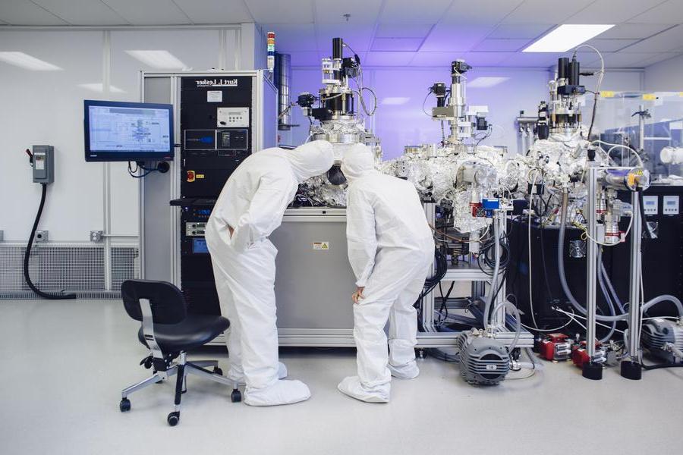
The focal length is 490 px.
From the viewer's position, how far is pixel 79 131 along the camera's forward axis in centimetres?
435

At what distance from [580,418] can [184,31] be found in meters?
4.30

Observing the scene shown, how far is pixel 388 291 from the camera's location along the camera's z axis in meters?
2.34

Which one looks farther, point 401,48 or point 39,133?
point 401,48

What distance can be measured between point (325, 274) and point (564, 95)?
1811 millimetres

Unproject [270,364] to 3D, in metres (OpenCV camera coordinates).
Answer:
(-0.33, 0.64, 2.28)

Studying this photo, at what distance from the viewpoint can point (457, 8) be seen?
411 cm

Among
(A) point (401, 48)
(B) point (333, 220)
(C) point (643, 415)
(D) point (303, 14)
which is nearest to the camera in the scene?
(C) point (643, 415)

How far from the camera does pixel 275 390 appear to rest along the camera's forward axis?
7.48 feet

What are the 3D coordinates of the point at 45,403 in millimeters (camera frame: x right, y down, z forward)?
(-1364, 811, 2266)

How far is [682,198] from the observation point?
3.10m

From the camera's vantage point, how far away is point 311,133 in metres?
3.08

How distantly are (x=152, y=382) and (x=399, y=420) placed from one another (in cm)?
110

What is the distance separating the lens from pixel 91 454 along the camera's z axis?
1838 millimetres

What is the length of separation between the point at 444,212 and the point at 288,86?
10.1ft

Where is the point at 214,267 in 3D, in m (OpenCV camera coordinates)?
(-0.62, 0.19, 2.38)

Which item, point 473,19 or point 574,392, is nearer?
point 574,392

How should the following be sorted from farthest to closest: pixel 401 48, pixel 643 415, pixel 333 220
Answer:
1. pixel 401 48
2. pixel 333 220
3. pixel 643 415

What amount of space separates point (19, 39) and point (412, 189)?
3968 millimetres

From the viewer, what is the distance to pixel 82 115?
14.3 ft

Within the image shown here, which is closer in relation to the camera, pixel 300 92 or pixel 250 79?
pixel 250 79

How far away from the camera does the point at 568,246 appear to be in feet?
9.92

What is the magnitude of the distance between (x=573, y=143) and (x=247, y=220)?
2020 millimetres
